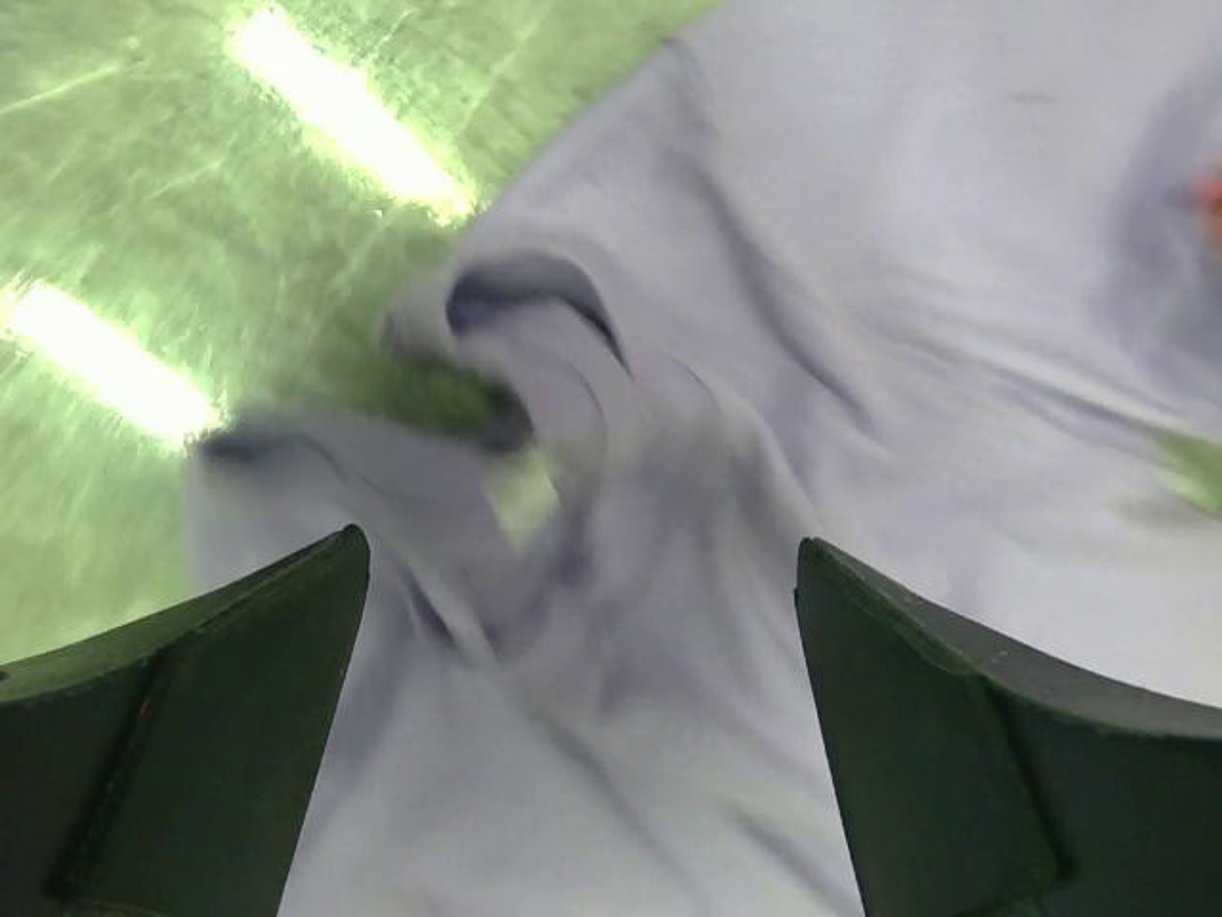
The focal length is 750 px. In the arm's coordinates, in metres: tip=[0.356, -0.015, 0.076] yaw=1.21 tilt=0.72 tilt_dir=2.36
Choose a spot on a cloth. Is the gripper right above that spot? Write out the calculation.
Cloth: at (860, 277)
Where the gripper would land: (515, 479)
Gap right in the picture ≈ 0.101 m
Gap up in the picture ≈ 0.055 m
Picture right, in the arm's axes = (cos(yaw), sin(yaw)) = (cos(1.21), sin(1.21)) = (0.353, 0.936)
Picture up, in the arm's axes = (-sin(yaw), cos(yaw)) = (-0.936, 0.353)
Move = gap right * picture right + gap up * picture up = 0.101 * (0.353, 0.936) + 0.055 * (-0.936, 0.353) = (-0.016, 0.114) m
Goal = tip + move = (0.356, -0.015) + (-0.016, 0.114) = (0.340, 0.099) m
Distance to move = sqrt((-0.016)^2 + 0.114^2) = 0.115 m
Lined up (within 0.02 m)? 0.115 >= 0.02, so no
